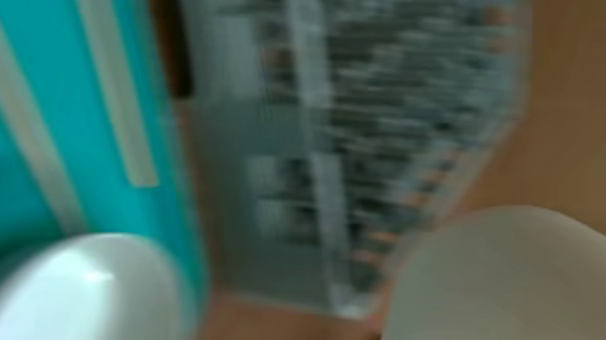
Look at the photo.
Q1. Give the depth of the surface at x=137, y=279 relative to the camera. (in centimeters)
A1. 31.9 centimeters

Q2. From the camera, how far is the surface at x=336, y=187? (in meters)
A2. 0.349 meters

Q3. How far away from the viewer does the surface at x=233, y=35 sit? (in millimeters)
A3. 326 millimeters

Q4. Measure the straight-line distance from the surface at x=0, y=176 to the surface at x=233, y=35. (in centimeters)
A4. 13.8 centimeters

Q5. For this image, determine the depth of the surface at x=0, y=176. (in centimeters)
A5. 27.8 centimeters

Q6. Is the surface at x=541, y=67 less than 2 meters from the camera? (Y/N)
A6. Y

